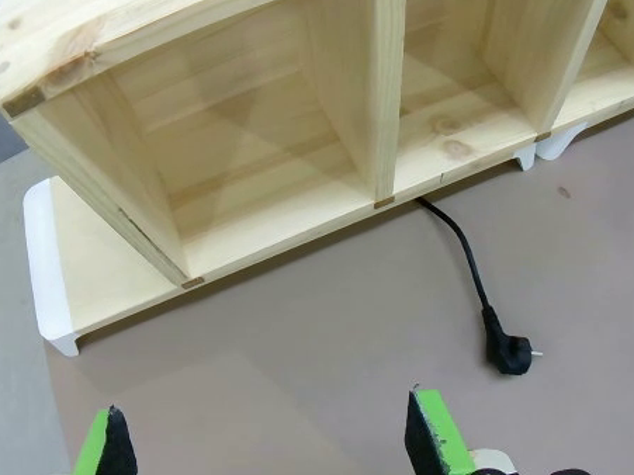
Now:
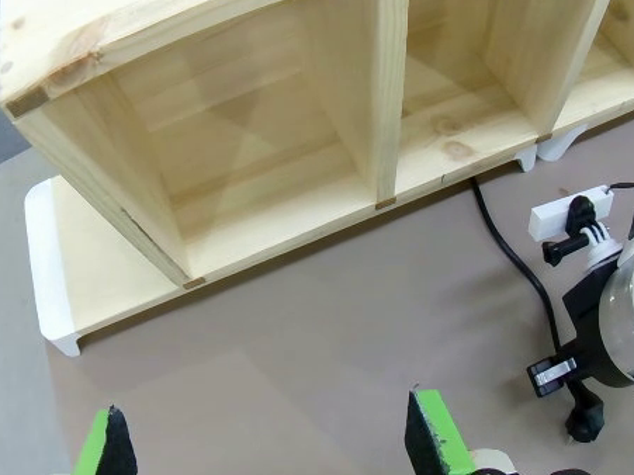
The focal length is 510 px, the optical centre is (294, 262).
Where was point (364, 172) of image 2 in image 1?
[363, 170]
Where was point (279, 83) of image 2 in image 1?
[277, 82]
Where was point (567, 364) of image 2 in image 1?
moved
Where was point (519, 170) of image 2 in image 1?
[518, 169]
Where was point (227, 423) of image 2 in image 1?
[225, 423]
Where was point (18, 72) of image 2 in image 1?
[15, 72]
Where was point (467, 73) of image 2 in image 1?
[466, 72]
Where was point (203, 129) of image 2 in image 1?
[201, 129]
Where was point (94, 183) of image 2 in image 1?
[92, 183]
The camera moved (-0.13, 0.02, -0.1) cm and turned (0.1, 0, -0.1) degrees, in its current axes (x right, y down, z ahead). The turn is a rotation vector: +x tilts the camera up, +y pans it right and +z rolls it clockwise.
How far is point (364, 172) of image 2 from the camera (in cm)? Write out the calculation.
Same point in image 1: (363, 170)
Lens distortion: small
With the camera's turn undone = (363, 170) rotated by (-0.1, 0, 0.1) degrees = (363, 171)
Parallax in x = 363 − 364 = -1 px, too small to triangulate
Estimated depth ≈ 47.7 cm
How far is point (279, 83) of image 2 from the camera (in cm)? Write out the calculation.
Same point in image 1: (277, 82)
Lens distortion: too large to triangulate
Estimated depth ≈ 54.6 cm
